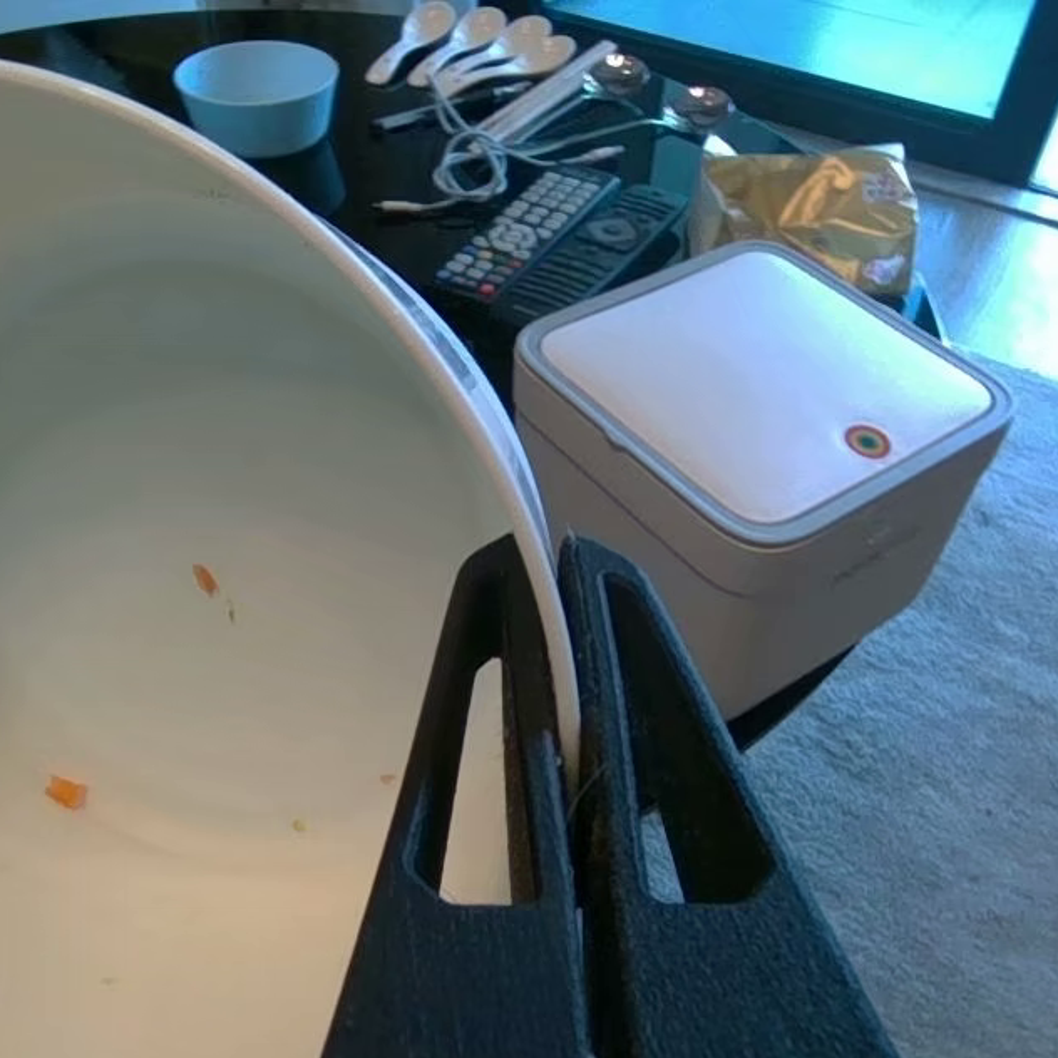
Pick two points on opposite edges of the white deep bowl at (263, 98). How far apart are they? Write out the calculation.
Physical size: about 11.0 cm
Edges: (181, 98), (333, 98)
Size in the image = 333 - 181 = 152 px
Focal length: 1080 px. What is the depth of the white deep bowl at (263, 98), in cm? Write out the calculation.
Distance = focal length * physical size / size in the image = 1080 * 11.0 / 152 = 78.2 cm
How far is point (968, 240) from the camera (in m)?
1.628
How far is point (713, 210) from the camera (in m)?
0.666
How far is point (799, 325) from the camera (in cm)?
43.4
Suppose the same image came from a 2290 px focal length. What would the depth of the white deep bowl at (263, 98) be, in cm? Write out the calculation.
Distance = focal length * physical size / size in the image = 2290 * 11.0 / 152 = 165.7 cm
